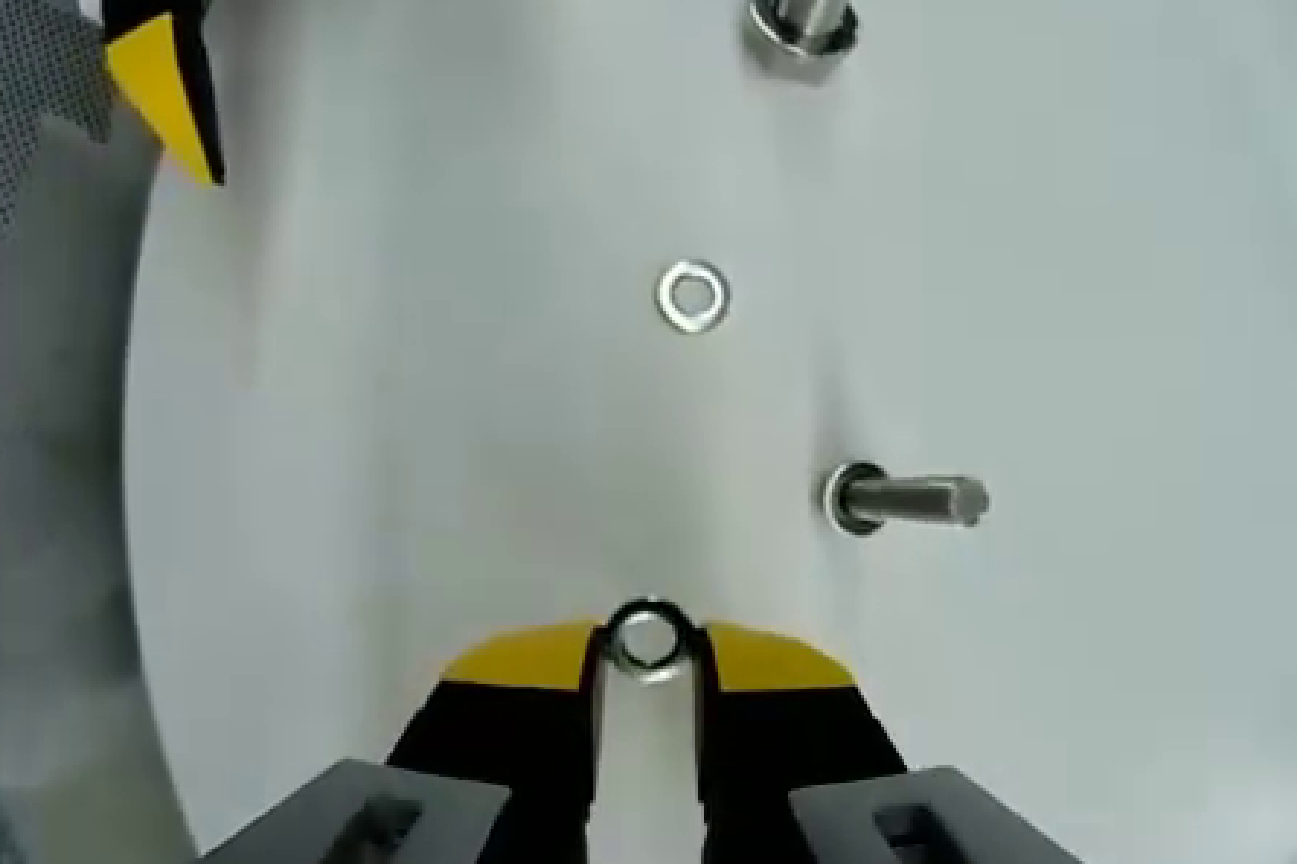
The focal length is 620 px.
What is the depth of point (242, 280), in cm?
16.1
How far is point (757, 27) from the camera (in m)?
0.17
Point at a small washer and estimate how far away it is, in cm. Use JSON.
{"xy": [690, 274], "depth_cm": 16.3}
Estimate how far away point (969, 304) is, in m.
0.16
